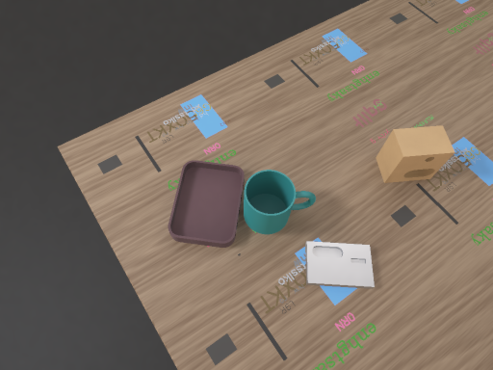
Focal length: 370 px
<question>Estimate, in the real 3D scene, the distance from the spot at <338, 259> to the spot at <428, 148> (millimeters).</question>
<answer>222 millimetres</answer>
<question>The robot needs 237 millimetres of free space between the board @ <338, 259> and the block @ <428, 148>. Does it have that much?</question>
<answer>no</answer>
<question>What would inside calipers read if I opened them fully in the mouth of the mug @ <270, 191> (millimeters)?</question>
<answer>70 millimetres</answer>
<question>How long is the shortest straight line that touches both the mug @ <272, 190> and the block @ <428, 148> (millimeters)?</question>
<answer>142 millimetres</answer>
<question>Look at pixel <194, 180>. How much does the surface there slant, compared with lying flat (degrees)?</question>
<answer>0°</answer>
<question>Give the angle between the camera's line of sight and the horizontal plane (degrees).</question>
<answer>61°</answer>
